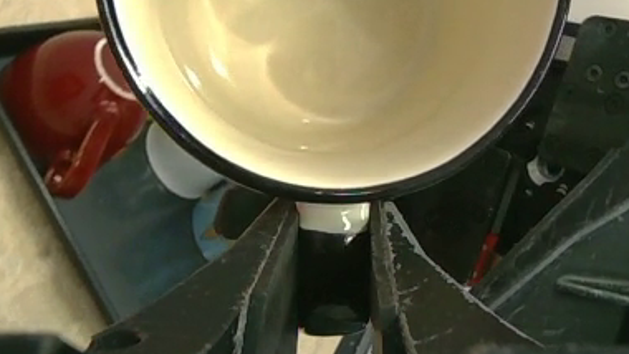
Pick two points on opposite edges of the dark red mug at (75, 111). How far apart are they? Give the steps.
Physical size ≈ 10.5 cm
Opposite edges: (40, 45), (103, 163)
Size in the image = √((103 − 40)² + (163 − 45)²) = 134 px
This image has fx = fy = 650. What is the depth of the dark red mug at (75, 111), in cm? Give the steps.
Depth = focal length × physical size / size in the image = 650 × 10.5 / 134 = 50.9 cm
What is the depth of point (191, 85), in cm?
13.5
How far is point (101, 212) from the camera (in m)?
0.526
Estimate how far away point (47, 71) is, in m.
0.485
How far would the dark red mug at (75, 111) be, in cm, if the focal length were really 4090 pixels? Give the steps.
Depth = focal length × physical size / size in the image = 4090 × 10.5 / 134 = 320.5 cm
